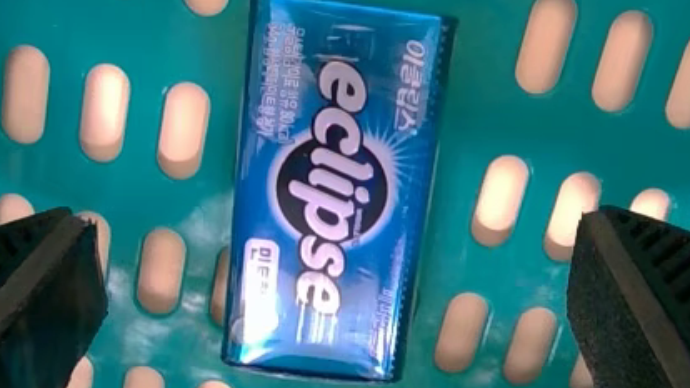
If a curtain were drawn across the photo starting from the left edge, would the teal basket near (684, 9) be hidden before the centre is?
no
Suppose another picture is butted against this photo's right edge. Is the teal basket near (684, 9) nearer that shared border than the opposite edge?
yes
